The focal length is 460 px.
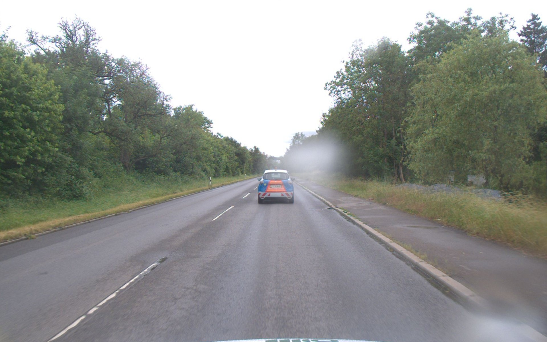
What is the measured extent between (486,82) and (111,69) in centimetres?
2188

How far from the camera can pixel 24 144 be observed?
60.2 feet

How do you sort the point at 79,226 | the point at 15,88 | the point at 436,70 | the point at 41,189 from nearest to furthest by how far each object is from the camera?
the point at 79,226 < the point at 436,70 < the point at 15,88 < the point at 41,189

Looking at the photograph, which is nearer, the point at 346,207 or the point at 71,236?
the point at 71,236

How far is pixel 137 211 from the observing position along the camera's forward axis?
19396 mm

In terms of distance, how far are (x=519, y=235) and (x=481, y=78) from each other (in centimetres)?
1068

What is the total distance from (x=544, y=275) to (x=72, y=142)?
2345cm

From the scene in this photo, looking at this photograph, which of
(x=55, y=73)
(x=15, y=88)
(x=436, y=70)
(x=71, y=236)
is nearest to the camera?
(x=71, y=236)

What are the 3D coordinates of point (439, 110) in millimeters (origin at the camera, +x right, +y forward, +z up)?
(6329, 17999, 2143)

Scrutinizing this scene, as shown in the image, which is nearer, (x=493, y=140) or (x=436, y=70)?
(x=493, y=140)

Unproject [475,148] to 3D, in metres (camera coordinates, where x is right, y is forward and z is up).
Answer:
(7.30, 17.04, 0.68)

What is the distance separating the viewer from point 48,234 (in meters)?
12.5

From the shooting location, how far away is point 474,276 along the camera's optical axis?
6.27 m

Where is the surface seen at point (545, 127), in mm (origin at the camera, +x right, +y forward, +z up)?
(10630, 18265, 1535)

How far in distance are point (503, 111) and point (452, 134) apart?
4.82 m

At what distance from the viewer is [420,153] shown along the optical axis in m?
16.6

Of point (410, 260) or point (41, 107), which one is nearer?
point (410, 260)

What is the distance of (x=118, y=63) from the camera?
28460mm

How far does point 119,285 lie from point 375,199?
54.5ft

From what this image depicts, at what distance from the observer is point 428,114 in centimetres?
1833

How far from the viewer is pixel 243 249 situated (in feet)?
29.3

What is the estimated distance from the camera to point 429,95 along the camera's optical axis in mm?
18279

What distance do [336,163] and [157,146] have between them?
27.5 m
